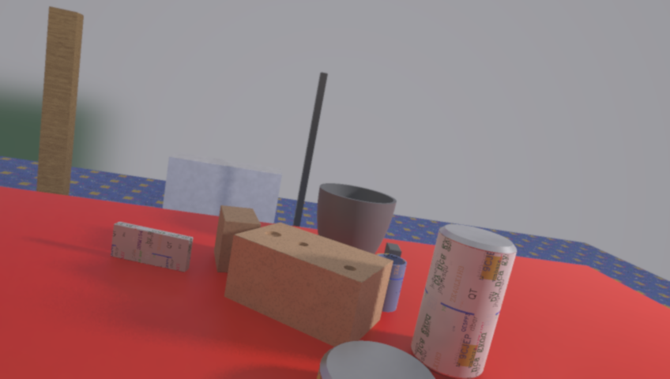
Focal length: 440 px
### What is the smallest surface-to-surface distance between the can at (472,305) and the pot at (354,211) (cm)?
~18.5 centimeters.

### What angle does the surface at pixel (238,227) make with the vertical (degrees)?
~0°.

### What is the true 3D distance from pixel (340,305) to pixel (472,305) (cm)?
~11.1 centimeters.

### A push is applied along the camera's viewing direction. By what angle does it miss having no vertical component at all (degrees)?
~10°.

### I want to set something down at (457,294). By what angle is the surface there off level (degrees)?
~90°.

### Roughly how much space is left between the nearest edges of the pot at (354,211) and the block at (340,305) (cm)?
~11.2 centimeters.

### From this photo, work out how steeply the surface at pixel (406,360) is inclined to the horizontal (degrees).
~0°.

